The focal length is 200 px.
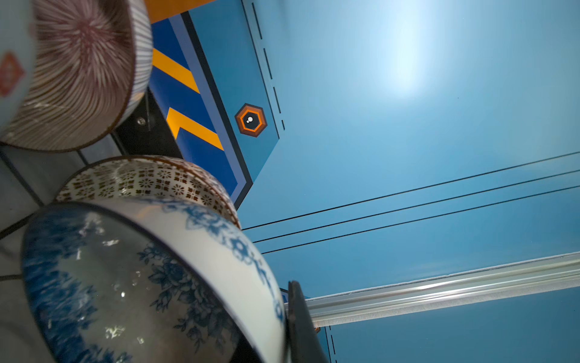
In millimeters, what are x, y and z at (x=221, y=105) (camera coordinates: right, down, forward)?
(-88, -94, 294)

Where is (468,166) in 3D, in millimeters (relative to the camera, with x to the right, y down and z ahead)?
(320, -14, 350)

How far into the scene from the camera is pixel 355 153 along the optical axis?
334 mm

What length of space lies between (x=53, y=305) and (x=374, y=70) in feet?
1.147

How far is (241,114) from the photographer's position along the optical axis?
0.985ft

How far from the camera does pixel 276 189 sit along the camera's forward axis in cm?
36.4

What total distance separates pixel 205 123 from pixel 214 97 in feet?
0.131

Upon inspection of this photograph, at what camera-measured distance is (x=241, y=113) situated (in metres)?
0.300

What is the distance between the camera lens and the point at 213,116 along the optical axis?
0.987 feet

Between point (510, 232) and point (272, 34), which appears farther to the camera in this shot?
point (510, 232)

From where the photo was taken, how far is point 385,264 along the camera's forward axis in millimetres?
462

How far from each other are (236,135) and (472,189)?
42.9 centimetres

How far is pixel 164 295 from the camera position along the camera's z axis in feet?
0.395

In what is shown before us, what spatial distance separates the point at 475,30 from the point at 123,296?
1.418 ft

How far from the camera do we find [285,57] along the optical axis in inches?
10.55

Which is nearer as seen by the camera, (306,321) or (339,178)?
(306,321)

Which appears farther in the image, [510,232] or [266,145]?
[510,232]

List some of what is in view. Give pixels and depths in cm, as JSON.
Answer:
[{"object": "dotted bowl", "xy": [147, 182], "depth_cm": 12.8}, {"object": "pink striped bowl", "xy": [78, 72], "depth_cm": 12.9}, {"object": "blue-white floral bowl", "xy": [141, 283], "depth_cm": 11.5}]
